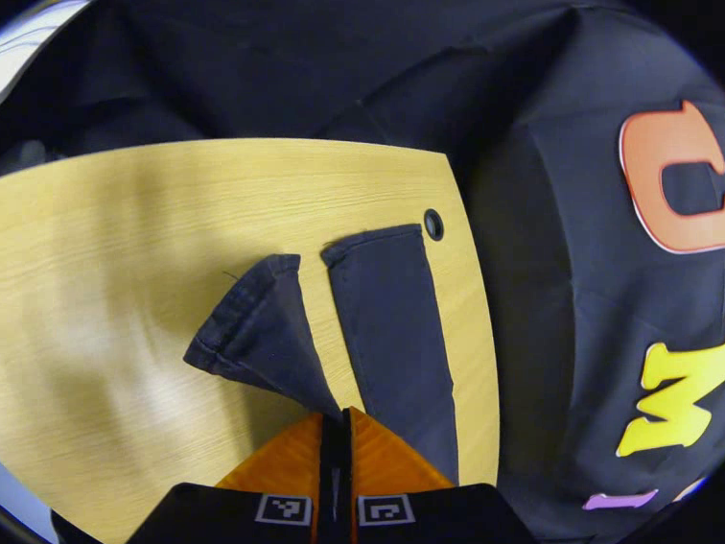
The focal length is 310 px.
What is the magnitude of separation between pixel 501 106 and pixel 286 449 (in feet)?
2.055

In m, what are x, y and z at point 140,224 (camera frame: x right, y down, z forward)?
(-0.157, -0.041, 0.176)

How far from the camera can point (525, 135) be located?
1.430ft

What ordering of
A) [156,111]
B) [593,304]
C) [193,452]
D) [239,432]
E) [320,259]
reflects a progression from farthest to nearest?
[156,111] > [593,304] > [320,259] > [239,432] > [193,452]

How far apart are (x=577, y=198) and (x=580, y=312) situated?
0.228 m

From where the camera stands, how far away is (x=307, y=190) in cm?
29.2

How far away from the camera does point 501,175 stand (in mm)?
494

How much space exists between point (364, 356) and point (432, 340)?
0.428 ft

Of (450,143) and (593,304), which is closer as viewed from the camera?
(593,304)

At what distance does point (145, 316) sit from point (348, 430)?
0.161 meters

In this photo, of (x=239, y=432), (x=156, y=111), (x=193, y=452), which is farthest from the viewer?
(x=156, y=111)

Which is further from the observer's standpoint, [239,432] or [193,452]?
[239,432]

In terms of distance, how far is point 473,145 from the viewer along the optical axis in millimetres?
520

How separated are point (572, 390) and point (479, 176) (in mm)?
522

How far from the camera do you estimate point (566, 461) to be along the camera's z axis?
1.623 ft

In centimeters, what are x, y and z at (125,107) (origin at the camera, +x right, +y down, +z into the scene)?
(-52.6, -44.3, 44.3)

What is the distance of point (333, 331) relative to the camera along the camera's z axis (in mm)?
291

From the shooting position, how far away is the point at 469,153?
0.532 m

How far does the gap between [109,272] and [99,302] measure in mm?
25

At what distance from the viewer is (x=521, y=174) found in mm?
466

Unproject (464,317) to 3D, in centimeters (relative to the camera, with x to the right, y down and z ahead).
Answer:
(17.4, 8.5, 49.6)

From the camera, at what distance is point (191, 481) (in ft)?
0.526

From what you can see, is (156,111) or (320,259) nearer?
(320,259)
